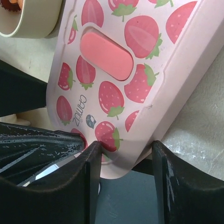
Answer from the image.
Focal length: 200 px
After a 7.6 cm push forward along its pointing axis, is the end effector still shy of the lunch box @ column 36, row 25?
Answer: yes
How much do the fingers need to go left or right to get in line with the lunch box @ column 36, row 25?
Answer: 0.090 m to the left
